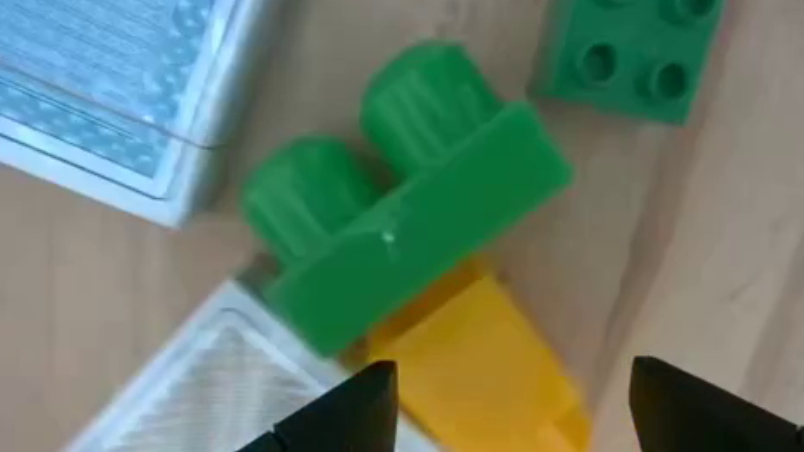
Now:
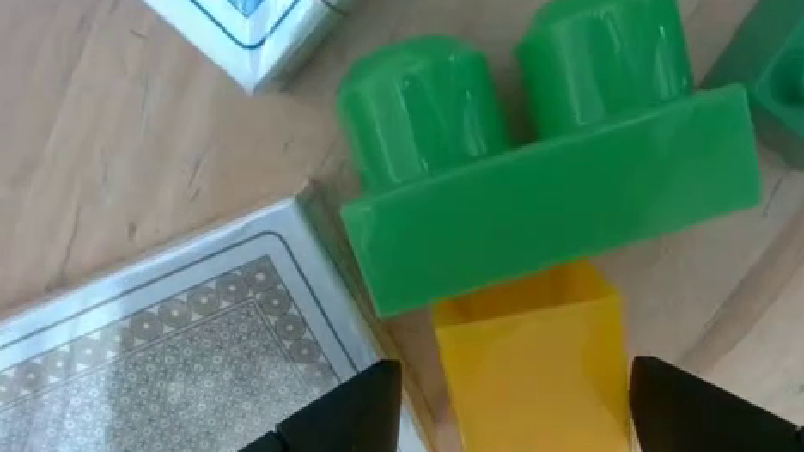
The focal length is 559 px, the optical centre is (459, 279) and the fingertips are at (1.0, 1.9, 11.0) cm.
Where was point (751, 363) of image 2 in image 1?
[676, 292]
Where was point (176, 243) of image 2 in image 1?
[167, 340]
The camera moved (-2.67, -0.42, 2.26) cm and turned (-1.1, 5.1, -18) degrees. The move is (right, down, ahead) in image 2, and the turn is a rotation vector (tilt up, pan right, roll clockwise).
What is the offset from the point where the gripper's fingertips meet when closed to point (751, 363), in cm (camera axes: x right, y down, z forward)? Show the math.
Same point in image 1: (676, 292)
Lens distortion: small
With the camera's turn undone = (676, 292) rotated by (1.1, -5.1, 18) degrees = (609, 338)
Shift in x = 609 - 751 = -142 px
Pixels from centre = 609 - 459 = 150 px
Depth = (focal length * move right - pixels from centre * move ahead) / shift = (559 * (-2.67) - 150 * 2.26) / (-142) = (-1492.53 - 339) / (-142) = -1831.53 / (-142) = 12.9 cm
Right of the camera = (x - centre x) * depth / focal length = (751 - 459) * 12.9 / 559 = 6.7 cm
Down from the camera = (y - centre y) * depth / focal length = (363 - 279) * 12.9 / 559 = 1.9 cm
From the fingertips = (right, down, depth) - fingertips = (6.7, 1.9, 12.9) - (1.0, 1.9, 11.0) = (5.7, 0.0, 1.9) cm
Would the fingertips close on that exact spot? no
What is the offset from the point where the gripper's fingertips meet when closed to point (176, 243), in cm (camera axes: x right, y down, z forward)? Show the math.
Same point in image 1: (167, 340)
Lens distortion: small
With the camera's turn undone = (167, 340) rotated by (1.1, -5.1, 18) degrees = (98, 226)
Shift in x = 98 - 176 = -78 px
Pixels from centre = 98 - 459 = -361 px
Depth = (focal length * move right - pixels from centre * move ahead) / shift = (559 * (-2.67) - (-361) * 2.26) / (-78) = (-1492.53 - (-815.86)) / (-78) = -676.67 / (-78) = 8.7 cm
Right of the camera = (x - centre x) * depth / focal length = (176 - 459) * 8.7 / 559 = -4.4 cm
Down from the camera = (y - centre y) * depth / focal length = (243 - 279) * 8.7 / 559 = -0.6 cm
From the fingertips = (right, down, depth) - fingertips = (-4.4, -0.6, 8.7) - (1.0, 1.9, 11.0) = (-5.4, -2.5, -2.3) cm
Would the fingertips close on that exact spot? no
